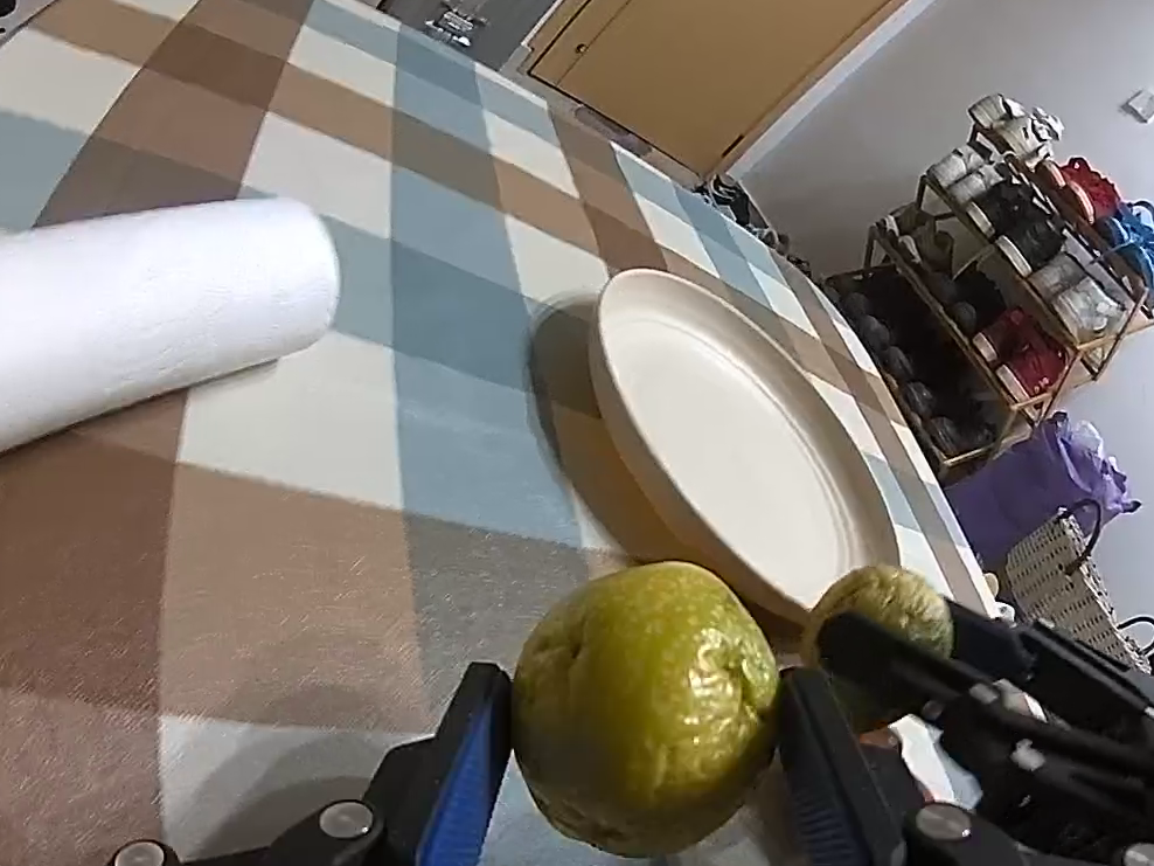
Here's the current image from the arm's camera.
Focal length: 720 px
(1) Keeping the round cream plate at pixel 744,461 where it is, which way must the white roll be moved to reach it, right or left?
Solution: Right.
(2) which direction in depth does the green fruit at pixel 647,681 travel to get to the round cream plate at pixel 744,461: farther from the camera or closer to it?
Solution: Farther.
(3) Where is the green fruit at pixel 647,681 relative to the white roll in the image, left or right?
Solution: Right.
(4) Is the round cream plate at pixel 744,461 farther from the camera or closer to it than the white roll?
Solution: Farther.
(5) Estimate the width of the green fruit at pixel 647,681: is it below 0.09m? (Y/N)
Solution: Y.
